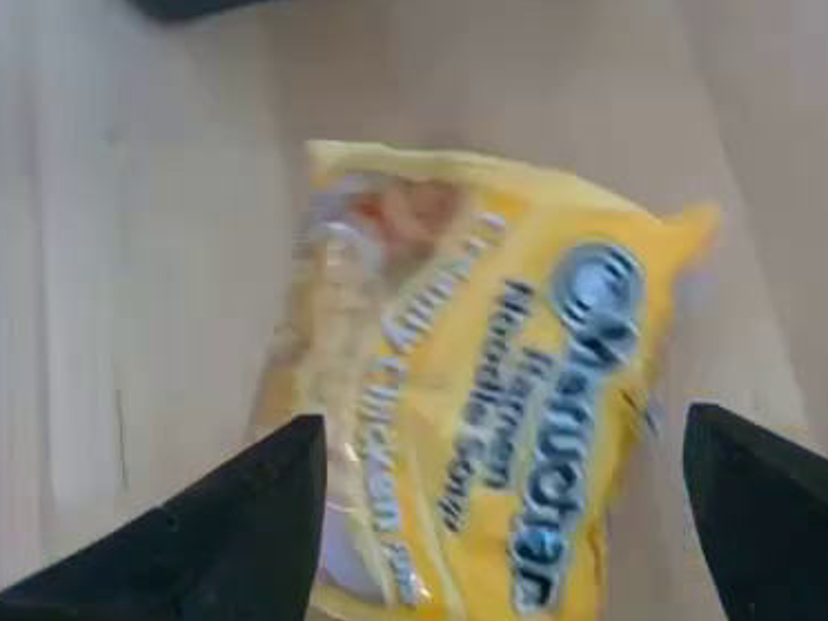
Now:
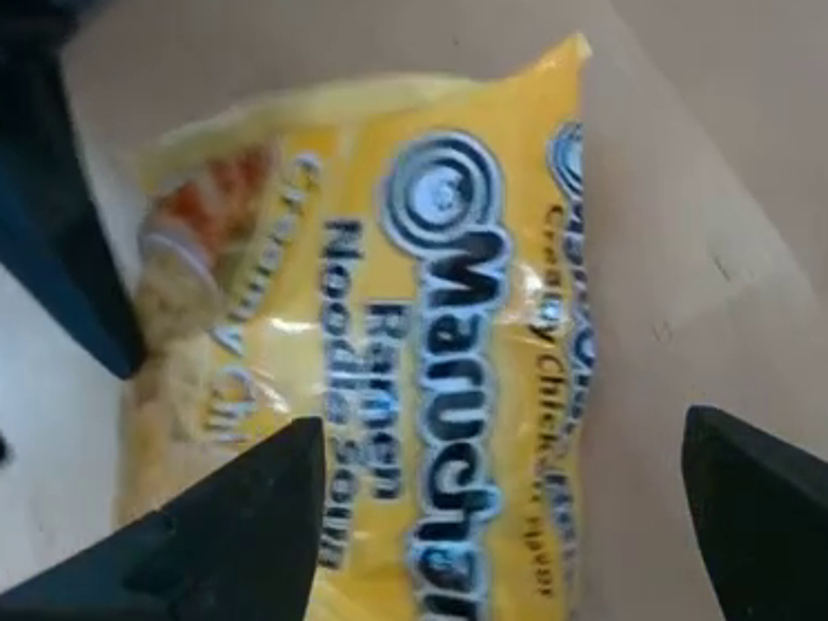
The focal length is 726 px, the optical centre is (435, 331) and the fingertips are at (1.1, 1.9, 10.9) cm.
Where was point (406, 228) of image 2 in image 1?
[565, 303]
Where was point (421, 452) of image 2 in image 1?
[529, 462]
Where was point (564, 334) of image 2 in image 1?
[643, 406]
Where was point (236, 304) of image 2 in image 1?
[404, 309]
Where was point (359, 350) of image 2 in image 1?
[505, 378]
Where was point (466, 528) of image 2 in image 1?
[559, 523]
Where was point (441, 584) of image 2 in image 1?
[533, 559]
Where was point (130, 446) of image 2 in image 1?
[270, 390]
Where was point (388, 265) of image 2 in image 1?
[546, 325]
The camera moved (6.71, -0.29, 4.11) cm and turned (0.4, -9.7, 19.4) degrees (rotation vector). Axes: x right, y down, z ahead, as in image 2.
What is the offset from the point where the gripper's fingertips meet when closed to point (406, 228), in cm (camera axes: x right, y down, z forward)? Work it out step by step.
Match in image 1: (565, 303)
Lens distortion: small
Corrected for the turn = (565, 303) rotated by (-0.4, 9.7, -19.4) degrees = (678, 242)
Shift in x = 678 - 406 = 272 px
Pixels from centre = 678 - 435 = 243 px
Depth = (focal length · move right - pixels from centre · move ahead) / shift = (726 · 6.71 - 243 · 4.11) / 272 = (4871.46 - 998.73) / 272 = 3872.73 / 272 = 14.2 cm
Right of the camera = (x - centre x) · depth / focal length = (406 - 435) · 14.2 / 726 = -0.6 cm
Down from the camera = (y - centre y) · depth / focal length = (228 - 331) · 14.2 / 726 = -2.0 cm
From the fingertips = (right, down, depth) - fingertips = (-0.6, -2.0, 14.2) - (1.1, 1.9, 10.9) = (-1.7, -3.9, 3.3) cm
Would closing now pinch that exact spot? no
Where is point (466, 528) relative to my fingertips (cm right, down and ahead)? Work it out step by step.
Match in image 1: (559, 523)
Lens distortion: small
Corrected for the turn = (559, 523) rotated by (-0.4, 9.7, -19.4) degrees = (751, 462)
Shift in x = 751 - 466 = 285 px
Pixels from centre = 751 - 435 = 316 px
Depth = (focal length · move right - pixels from centre · move ahead) / shift = (726 · 6.71 - 316 · 4.11) / 285 = (4871.46 - 1298.76) / 285 = 3572.7 / 285 = 12.5 cm
Right of the camera = (x - centre x) · depth / focal length = (466 - 435) · 12.5 / 726 = 0.5 cm
Down from the camera = (y - centre y) · depth / focal length = (528 - 331) · 12.5 / 726 = 3.4 cm
From the fingertips = (right, down, depth) - fingertips = (0.5, 3.4, 12.5) - (1.1, 1.9, 10.9) = (-0.6, 1.5, 1.6) cm
Would closing now pinch that exact spot? no
